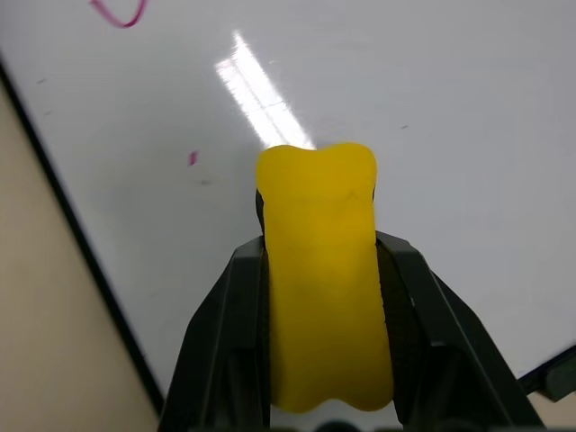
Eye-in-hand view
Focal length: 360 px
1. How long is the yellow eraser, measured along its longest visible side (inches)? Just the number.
2.3
